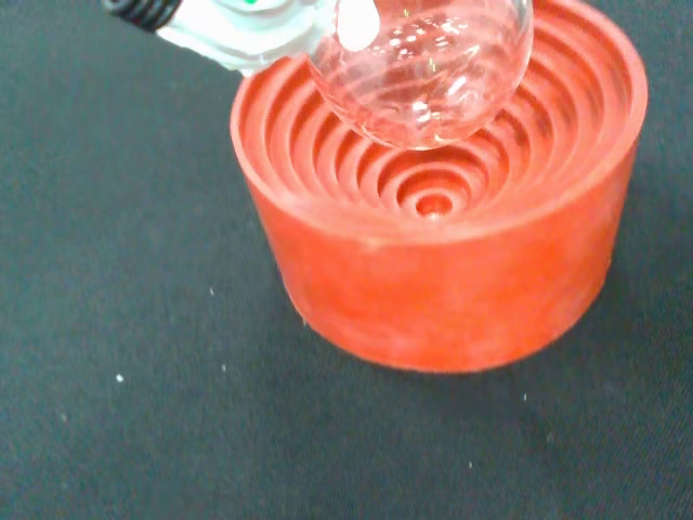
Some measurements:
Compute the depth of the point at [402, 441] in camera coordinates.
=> 15.5 centimetres
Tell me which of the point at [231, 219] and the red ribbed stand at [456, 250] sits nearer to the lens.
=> the red ribbed stand at [456, 250]
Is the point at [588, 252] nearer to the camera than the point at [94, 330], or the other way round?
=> the point at [588, 252]
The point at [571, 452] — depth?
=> 14.8 centimetres
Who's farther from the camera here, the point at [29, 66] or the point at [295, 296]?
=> the point at [29, 66]
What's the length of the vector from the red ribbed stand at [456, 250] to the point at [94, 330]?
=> 11.2 centimetres
